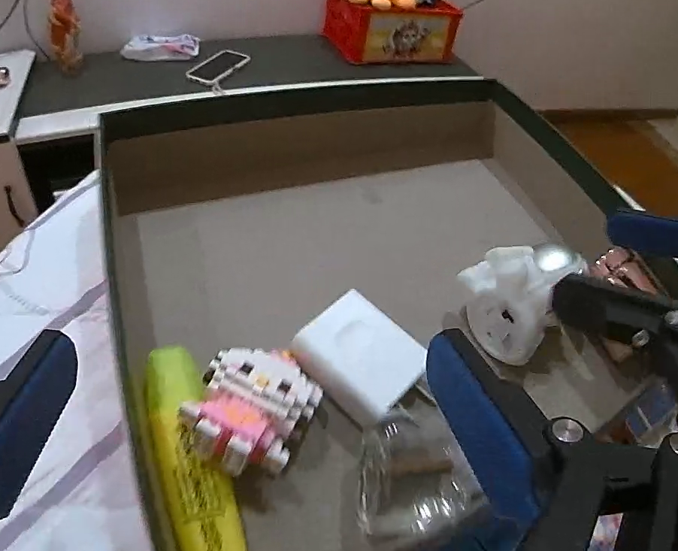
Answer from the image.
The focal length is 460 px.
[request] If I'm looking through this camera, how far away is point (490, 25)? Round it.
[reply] 139 centimeters
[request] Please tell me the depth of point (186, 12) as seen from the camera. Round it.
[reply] 99 centimeters
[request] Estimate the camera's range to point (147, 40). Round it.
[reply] 97 centimeters
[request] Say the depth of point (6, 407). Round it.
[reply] 7 centimeters
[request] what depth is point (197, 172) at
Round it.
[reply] 25 centimeters
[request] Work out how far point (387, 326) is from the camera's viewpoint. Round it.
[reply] 20 centimeters
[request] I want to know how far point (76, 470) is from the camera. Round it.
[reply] 15 centimeters
